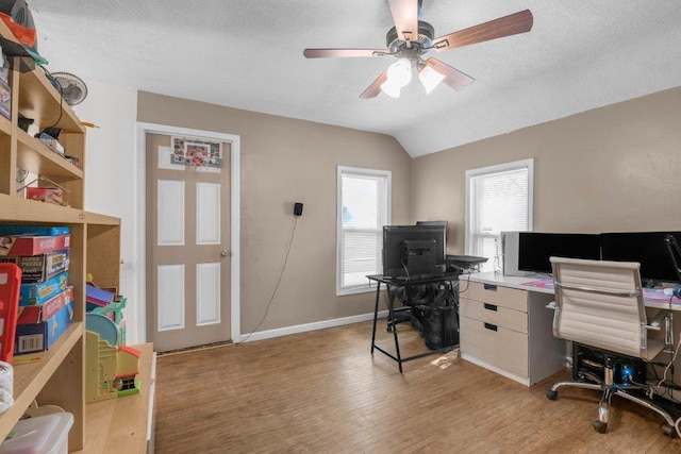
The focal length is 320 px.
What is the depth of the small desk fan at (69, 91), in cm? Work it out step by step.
Edge pixels: (58, 71), (76, 105)
Physical size ≈ 18.4 cm
Size in the image = √((76 − 58)² + (105 − 71)²) = 38 px
Depth = focal length × physical size / size in the image = 320 × 18.4 / 38 = 154.9 cm
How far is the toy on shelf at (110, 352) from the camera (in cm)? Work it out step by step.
Edge pixels: (101, 314), (101, 400)
Physical size ≈ 35.3 cm
Size in the image = 400 − 314 = 86 px
Depth = focal length × physical size / size in the image = 320 × 35.3 / 86 = 131.3 cm
